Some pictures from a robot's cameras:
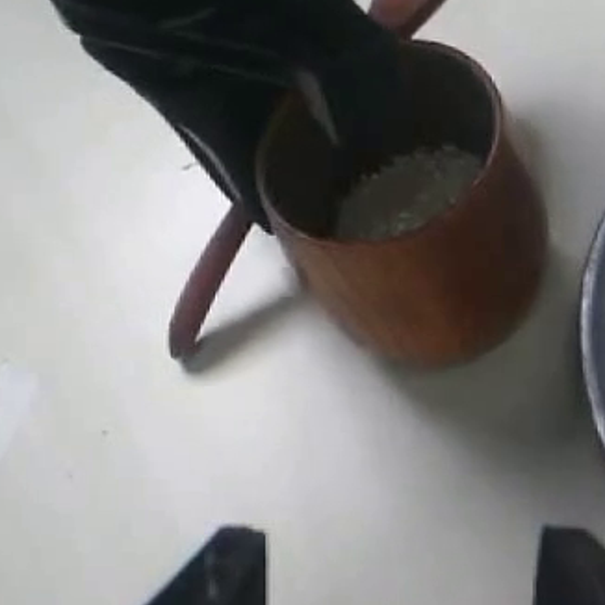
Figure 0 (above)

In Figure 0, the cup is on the right.
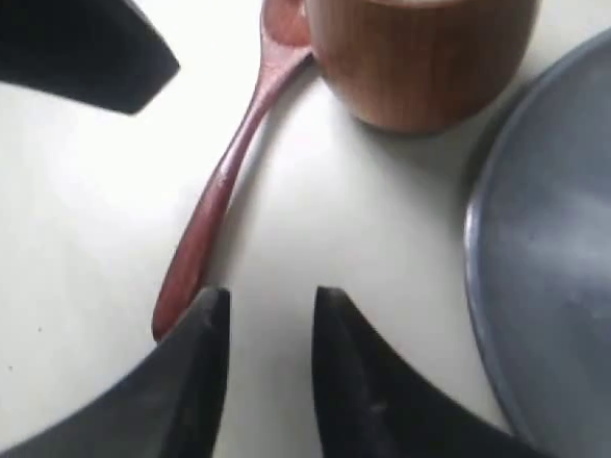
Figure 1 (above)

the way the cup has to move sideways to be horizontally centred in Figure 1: left.
